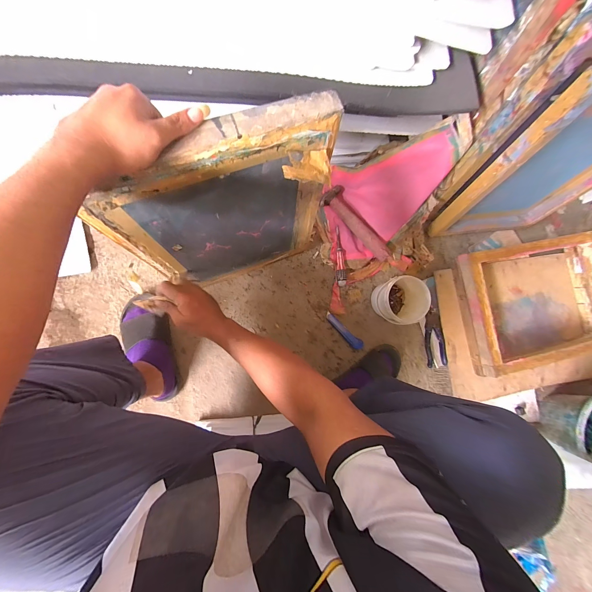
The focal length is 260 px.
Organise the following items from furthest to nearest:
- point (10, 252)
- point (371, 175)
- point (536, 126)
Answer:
point (371, 175), point (536, 126), point (10, 252)

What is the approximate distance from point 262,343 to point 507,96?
68.8 centimetres

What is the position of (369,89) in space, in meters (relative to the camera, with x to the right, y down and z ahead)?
(0.149, -0.416, 0.528)

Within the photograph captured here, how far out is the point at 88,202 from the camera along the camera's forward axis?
31.0 centimetres

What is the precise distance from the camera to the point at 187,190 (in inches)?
13.92

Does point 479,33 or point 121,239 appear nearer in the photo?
point 121,239

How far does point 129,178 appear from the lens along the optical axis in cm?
30.0

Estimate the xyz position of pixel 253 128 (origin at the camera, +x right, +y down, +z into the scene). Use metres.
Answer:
(-0.050, -0.199, 0.311)

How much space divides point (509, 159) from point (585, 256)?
544 mm

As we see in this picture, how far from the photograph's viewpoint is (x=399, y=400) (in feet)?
1.472

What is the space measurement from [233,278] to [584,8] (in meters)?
0.812

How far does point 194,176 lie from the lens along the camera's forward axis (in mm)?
334

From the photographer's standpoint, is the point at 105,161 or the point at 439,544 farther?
the point at 105,161

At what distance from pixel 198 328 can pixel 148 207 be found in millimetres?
216

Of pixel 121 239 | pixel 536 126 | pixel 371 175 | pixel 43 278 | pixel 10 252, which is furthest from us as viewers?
pixel 371 175

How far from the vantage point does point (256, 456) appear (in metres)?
0.394

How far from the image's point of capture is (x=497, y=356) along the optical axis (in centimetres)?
70.7

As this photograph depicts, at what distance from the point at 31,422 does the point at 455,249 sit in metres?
0.990

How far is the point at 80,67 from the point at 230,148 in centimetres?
37.2

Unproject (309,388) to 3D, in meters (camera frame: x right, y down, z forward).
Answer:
(0.019, 0.136, 0.385)

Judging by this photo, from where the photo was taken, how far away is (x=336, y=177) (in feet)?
2.553

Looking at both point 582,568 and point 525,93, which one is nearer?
point 525,93

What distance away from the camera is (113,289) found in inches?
27.08
